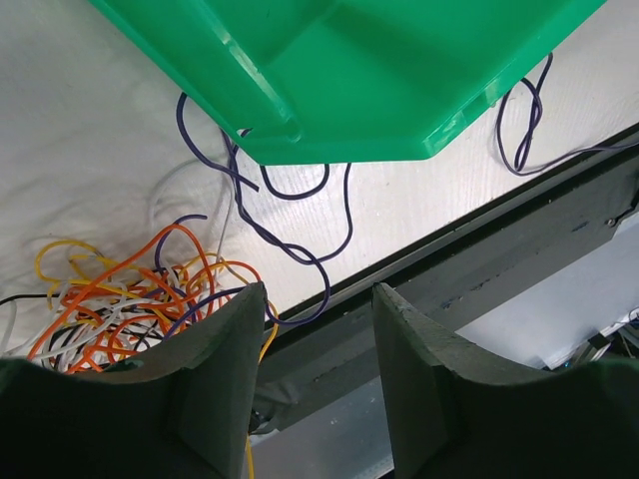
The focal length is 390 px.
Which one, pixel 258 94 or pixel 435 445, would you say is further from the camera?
pixel 258 94

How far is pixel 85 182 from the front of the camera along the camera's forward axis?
0.485 ft

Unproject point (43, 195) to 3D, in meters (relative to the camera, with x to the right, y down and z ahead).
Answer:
(-0.102, -0.022, 0.144)

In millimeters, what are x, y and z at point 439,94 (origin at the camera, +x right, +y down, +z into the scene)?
(32, -41, 100)

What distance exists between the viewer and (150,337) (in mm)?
203

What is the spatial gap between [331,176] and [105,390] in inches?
6.63

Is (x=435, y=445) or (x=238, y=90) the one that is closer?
(x=435, y=445)

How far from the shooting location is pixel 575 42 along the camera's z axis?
21.0 cm

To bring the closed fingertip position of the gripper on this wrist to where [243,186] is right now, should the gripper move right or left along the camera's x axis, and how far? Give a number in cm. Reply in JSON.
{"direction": "left", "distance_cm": 3.2}

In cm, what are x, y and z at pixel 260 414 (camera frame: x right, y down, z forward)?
(-4.7, 13.6, 32.7)

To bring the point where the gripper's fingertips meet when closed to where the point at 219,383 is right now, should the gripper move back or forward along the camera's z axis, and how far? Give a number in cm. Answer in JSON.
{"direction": "back", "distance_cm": 6.4}

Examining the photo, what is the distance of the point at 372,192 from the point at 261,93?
0.121m

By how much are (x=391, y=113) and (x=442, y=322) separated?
30.2 cm

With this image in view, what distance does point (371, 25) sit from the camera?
123mm

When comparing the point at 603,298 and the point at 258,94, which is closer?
the point at 258,94

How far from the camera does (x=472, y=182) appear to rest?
0.835ft

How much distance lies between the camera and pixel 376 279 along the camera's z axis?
285 millimetres

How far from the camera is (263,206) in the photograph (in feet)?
0.632

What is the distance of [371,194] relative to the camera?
8.66 inches

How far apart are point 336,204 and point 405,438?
0.460ft

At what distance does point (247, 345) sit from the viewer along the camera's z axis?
0.374 ft

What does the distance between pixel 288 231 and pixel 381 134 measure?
0.113m

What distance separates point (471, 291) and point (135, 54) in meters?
0.320

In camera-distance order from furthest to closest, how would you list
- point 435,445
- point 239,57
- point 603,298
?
point 603,298 → point 239,57 → point 435,445

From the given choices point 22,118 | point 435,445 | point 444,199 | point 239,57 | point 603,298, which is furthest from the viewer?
point 603,298

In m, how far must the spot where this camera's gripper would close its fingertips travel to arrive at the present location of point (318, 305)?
0.126

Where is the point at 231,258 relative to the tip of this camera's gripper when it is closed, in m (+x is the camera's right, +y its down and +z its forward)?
(-0.043, -0.014, 0.057)
